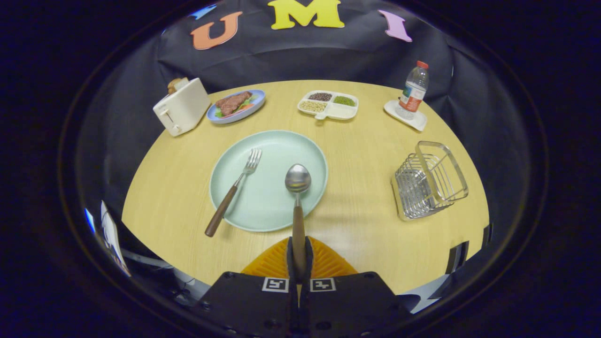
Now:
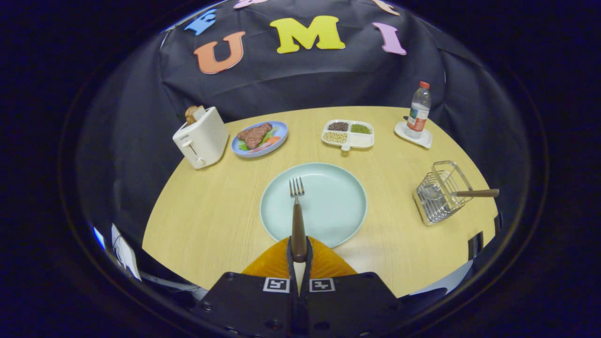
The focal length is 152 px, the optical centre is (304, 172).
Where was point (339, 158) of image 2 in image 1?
[311, 128]
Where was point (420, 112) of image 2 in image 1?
[414, 91]
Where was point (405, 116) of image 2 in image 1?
[400, 96]
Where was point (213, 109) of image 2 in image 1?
[196, 80]
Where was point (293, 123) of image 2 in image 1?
[275, 92]
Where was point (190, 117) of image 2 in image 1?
[172, 88]
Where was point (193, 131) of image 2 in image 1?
[170, 100]
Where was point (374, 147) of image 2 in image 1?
[355, 120]
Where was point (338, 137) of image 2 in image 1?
[316, 106]
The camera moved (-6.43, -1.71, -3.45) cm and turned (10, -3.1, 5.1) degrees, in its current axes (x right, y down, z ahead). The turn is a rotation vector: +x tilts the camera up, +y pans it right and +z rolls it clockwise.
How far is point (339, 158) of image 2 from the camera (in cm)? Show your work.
Same point in image 1: (311, 128)
Lens distortion: too large to triangulate
Depth by eye: about 39.1 cm
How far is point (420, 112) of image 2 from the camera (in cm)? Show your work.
Same point in image 1: (414, 91)
Lens distortion: too large to triangulate
Depth by eye: about 31.8 cm
